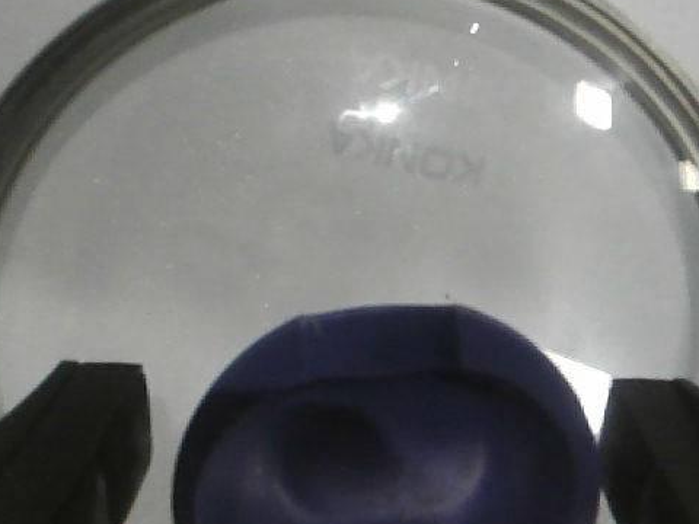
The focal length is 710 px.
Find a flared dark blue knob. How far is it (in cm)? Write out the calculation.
Pixel: (392, 481)
Endpoints: (175, 472), (599, 472)
Apparent size = 599 − 175 = 424 px
Physical size ≈ 6.0 cm
Depth = focal length × physical size / apparent size = 710 × 6.0 / 424 = 10.0 cm
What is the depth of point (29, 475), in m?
0.078
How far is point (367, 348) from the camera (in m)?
0.099
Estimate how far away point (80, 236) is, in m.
0.149
